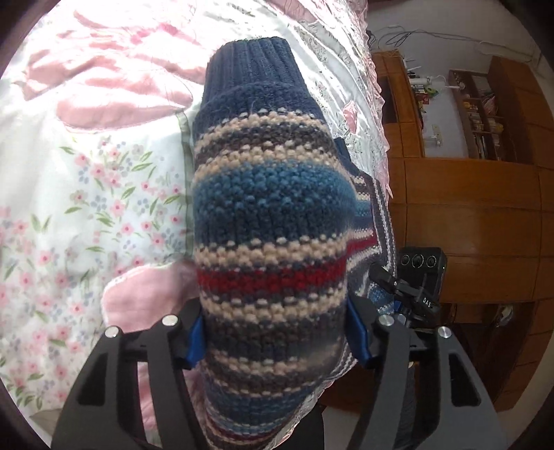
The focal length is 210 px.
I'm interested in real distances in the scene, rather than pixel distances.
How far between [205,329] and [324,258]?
0.210 feet

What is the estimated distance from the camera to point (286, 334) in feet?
0.260

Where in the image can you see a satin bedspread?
[86, 193]

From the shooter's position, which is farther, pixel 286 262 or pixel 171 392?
pixel 286 262

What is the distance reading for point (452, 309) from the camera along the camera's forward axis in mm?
1238

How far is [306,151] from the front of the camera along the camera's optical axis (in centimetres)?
8.6

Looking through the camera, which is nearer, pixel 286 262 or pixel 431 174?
pixel 286 262

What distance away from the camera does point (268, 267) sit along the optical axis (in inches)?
3.09

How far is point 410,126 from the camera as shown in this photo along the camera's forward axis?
135.9cm

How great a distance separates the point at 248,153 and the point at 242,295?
0.185 feet

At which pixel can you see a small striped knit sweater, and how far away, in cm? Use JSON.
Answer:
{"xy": [273, 214], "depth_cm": 7.9}

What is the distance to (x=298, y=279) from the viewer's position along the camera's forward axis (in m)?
0.080

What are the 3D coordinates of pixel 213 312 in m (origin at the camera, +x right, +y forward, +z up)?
(-0.028, 0.084, -0.037)

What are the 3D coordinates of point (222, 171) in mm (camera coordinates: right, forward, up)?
(-23, 83, 23)

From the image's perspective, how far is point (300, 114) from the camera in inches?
3.46

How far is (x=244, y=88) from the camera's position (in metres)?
0.084

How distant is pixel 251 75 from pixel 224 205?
0.244 ft

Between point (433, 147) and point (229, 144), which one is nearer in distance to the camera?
point (229, 144)

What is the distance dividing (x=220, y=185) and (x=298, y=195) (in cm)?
3.1
